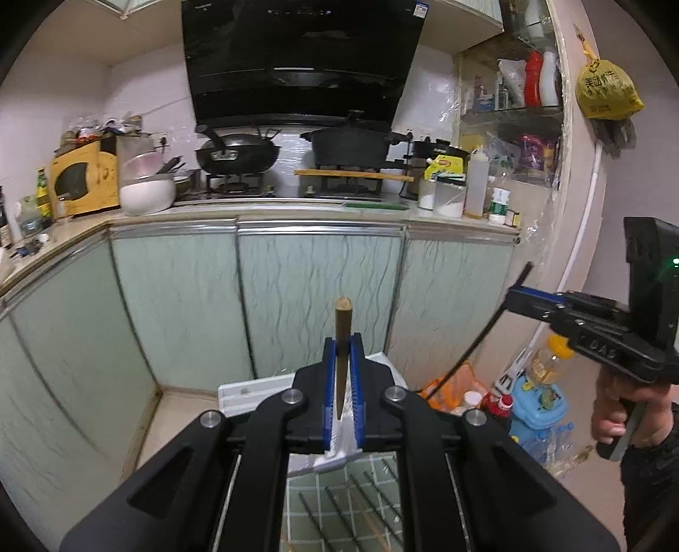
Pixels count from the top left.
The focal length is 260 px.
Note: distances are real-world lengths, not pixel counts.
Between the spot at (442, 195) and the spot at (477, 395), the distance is 26.9 inches.
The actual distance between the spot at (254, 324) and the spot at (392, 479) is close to 22.7 inches.
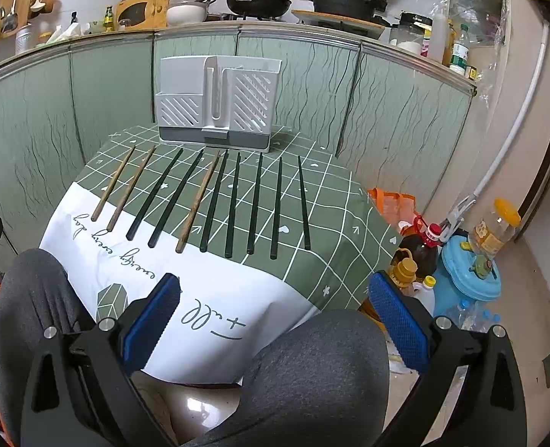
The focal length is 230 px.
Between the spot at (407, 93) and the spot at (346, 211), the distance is 23.2 inches.
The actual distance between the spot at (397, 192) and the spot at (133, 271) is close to 35.3 inches.
